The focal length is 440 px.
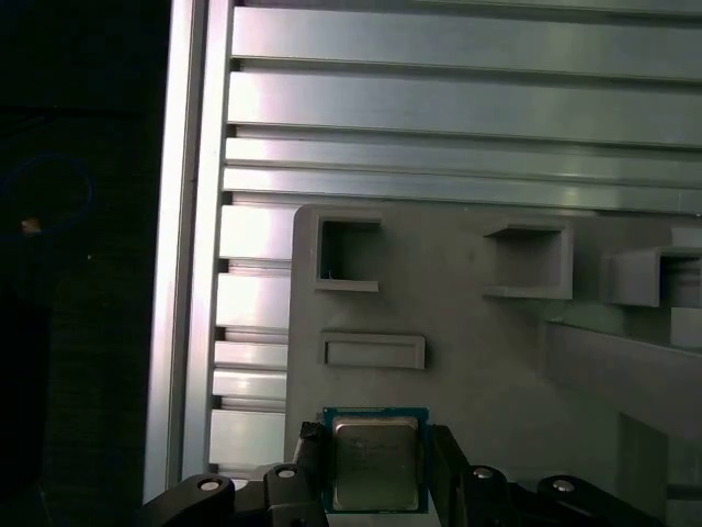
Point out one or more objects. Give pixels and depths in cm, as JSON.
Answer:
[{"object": "cpu", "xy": [375, 462], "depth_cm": 14.7}, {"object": "grey holder plate", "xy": [461, 318], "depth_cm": 24.6}]

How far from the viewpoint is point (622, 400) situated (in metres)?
0.173

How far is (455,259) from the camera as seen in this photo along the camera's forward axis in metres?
0.247

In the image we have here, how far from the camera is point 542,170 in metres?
0.255

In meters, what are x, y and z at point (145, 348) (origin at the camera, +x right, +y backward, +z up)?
(-0.526, -1.101, -0.204)

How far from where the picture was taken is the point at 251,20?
0.257 metres

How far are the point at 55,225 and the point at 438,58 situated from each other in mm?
1187

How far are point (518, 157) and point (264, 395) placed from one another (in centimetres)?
20.4

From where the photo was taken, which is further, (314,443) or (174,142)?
(174,142)

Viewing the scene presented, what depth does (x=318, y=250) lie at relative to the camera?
0.683ft

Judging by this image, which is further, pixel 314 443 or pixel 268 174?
pixel 268 174

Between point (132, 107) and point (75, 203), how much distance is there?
0.291 meters

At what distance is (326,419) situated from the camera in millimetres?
151

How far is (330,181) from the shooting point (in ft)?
0.838

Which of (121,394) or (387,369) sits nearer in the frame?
(387,369)

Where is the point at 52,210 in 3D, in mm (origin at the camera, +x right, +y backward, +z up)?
(-778, -1115, 152)

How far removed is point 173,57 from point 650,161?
0.955 feet

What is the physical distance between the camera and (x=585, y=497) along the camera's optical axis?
97mm
